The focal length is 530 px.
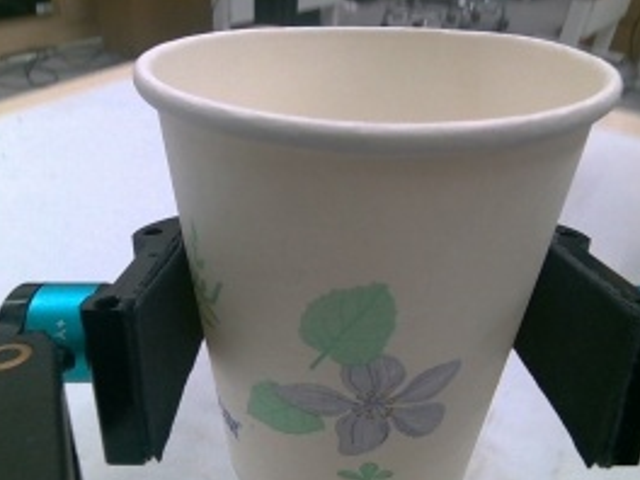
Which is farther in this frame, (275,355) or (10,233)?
(10,233)

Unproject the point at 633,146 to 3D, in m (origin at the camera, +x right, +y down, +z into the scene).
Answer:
(0.223, -0.066, 0.378)

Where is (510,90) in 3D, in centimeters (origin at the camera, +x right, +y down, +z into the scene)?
(3.4, -2.7, 9.6)

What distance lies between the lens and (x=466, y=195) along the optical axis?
0.061 meters

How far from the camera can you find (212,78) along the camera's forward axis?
9.5 centimetres

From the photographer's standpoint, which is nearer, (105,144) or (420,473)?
(420,473)

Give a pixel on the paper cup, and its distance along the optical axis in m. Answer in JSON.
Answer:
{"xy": [372, 260], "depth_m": 0.065}

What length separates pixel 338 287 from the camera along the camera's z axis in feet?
0.222

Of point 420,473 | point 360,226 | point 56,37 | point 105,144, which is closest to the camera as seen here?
point 360,226

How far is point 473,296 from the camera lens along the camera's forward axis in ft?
0.235

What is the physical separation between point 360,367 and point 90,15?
295.4cm

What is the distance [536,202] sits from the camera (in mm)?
68

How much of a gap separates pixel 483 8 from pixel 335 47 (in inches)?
149.73

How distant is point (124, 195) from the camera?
0.883 ft

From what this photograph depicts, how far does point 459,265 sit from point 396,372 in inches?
0.74

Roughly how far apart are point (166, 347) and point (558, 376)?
6.4 centimetres

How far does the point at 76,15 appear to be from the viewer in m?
2.510

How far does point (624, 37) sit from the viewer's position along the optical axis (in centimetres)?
280.9
